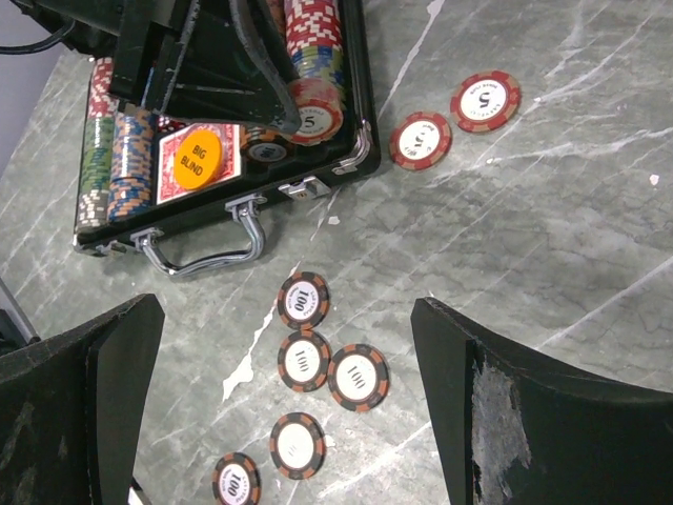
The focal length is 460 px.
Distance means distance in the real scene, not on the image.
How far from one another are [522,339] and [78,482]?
214mm

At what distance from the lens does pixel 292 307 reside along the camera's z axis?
1.025 ft

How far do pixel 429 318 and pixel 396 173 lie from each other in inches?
7.24

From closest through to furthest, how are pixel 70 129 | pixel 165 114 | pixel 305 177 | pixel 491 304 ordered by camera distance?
1. pixel 165 114
2. pixel 491 304
3. pixel 305 177
4. pixel 70 129

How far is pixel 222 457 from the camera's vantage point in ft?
1.025

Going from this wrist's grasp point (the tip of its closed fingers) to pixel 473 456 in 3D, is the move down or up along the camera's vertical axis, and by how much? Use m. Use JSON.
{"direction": "down", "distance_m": 0.025}

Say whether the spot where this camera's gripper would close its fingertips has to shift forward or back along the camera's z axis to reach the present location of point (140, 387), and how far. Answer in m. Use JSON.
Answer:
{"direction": "back", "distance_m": 0.023}

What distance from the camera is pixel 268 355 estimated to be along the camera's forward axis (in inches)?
12.47

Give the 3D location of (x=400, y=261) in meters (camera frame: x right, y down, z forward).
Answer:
(0.039, 0.005, 0.286)

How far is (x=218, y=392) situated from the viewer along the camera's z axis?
0.330m

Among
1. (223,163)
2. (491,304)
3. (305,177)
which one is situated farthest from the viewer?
(223,163)

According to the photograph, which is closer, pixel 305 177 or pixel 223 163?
pixel 305 177

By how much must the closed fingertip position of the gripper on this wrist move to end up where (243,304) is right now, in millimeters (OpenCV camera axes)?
(-53, 21, 188)

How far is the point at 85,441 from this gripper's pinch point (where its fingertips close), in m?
0.070

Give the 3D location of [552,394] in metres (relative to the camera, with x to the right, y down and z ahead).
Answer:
(0.032, 0.021, 0.069)

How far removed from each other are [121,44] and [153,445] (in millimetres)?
296

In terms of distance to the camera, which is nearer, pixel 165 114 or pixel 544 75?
pixel 165 114

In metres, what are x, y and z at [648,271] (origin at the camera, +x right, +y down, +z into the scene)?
(0.147, 0.009, 0.226)

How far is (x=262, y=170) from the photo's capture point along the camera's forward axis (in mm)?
326

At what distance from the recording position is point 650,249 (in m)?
0.227

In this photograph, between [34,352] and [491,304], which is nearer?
[34,352]

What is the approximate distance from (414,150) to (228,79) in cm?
12.7

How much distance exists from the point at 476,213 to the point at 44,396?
239mm

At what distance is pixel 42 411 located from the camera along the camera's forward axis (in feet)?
0.258

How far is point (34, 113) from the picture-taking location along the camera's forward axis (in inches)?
22.87

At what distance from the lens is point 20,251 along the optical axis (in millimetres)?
519

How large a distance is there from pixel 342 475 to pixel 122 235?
0.831 feet
